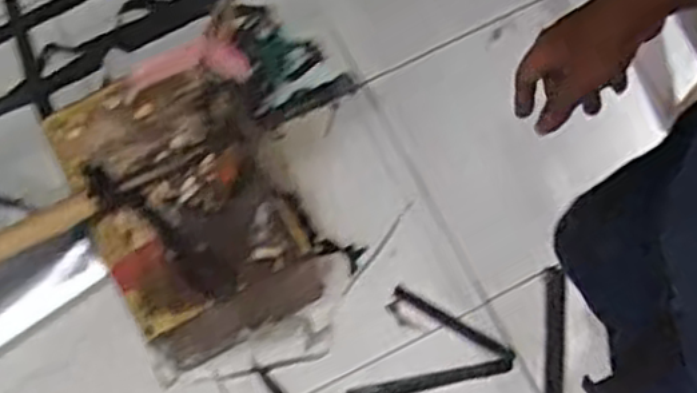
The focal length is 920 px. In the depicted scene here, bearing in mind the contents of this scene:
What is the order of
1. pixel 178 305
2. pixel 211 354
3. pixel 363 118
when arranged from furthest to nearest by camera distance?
pixel 363 118 → pixel 211 354 → pixel 178 305

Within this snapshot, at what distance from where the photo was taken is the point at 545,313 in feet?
4.432

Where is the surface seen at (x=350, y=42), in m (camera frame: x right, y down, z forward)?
(0.003, -0.265, 1.585)

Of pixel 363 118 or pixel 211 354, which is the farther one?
pixel 363 118

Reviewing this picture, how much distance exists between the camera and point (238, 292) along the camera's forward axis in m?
1.135

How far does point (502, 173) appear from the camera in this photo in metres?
1.420

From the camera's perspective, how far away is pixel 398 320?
1.357 metres

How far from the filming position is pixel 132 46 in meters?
1.514

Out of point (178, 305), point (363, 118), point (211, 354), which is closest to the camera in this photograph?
point (178, 305)

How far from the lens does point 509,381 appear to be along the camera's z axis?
51.87 inches

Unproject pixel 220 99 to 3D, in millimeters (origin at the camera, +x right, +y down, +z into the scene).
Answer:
(-119, -91, 862)

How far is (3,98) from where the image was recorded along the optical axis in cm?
147.6

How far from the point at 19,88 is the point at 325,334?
2.082ft

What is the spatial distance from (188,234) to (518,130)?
0.568 m

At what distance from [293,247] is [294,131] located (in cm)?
28.9

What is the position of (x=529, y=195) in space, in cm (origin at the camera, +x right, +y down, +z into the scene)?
(27.6, -0.1, 141.2)

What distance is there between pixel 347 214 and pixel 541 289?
0.306 m

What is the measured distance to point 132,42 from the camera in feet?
4.987

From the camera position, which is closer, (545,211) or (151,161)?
(151,161)

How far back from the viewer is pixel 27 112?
1462 mm

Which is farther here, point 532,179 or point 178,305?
point 532,179

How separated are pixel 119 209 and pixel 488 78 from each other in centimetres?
64.0

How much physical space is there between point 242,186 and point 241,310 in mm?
165
